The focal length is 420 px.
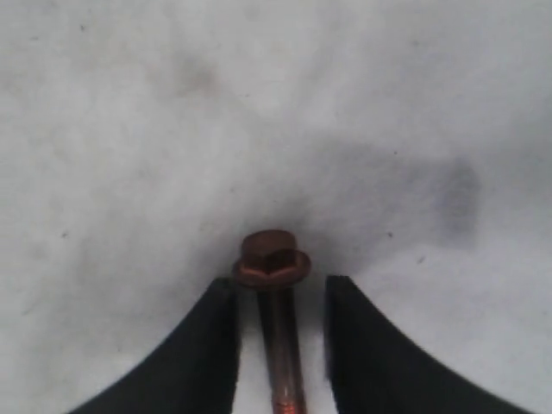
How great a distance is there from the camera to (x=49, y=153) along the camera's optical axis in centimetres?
10.6

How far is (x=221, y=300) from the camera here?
0.324 ft

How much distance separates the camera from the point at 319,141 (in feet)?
0.366

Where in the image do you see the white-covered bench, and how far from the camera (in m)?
(130,121), 0.106 m

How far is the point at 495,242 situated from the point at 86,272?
0.113m

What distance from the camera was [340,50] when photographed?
10.7cm

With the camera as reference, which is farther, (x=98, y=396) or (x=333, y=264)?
(x=333, y=264)

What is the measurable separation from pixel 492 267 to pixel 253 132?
0.079 m

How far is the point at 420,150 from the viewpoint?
114 millimetres

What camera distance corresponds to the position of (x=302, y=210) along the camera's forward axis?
0.376 ft

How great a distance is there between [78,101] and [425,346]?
0.383 feet

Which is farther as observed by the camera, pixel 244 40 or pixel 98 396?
pixel 244 40

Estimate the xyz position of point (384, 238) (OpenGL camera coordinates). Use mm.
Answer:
(30, -14, -119)

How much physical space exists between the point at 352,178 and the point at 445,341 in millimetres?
58

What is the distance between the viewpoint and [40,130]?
10.4cm

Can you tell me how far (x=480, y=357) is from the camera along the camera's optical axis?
0.426ft

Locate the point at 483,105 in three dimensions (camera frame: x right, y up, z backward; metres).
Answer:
(0.054, 0.022, -0.113)

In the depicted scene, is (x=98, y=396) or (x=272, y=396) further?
(x=272, y=396)
